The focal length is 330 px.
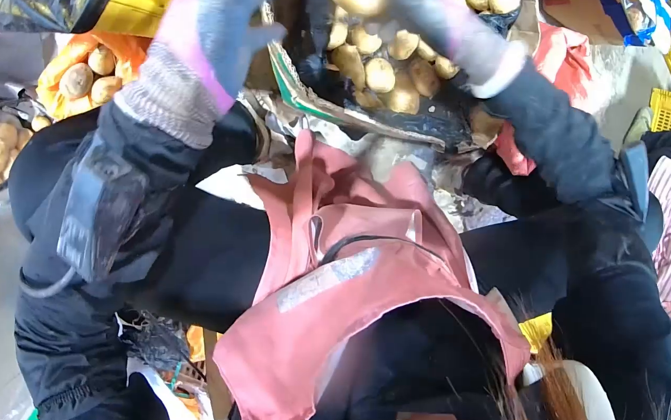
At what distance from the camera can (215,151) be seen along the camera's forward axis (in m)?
0.450

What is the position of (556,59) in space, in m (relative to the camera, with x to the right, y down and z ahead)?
(0.407, -0.253, 0.436)

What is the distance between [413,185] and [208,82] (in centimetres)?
52.1

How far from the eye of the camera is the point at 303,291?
287mm

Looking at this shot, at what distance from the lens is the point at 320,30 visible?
0.481m

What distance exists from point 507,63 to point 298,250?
0.320 m

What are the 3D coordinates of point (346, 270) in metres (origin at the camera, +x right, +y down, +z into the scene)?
(0.011, 0.056, 0.296)

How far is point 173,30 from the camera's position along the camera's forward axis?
13.4 centimetres

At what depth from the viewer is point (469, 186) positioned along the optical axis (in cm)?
68.8

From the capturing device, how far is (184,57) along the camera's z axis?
13.5cm

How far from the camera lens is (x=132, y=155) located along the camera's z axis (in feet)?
0.484

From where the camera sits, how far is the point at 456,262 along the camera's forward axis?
17.78 inches

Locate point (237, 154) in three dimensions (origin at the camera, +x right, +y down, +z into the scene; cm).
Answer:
(-16.8, -9.4, 53.5)

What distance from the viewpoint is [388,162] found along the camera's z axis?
74.4 cm
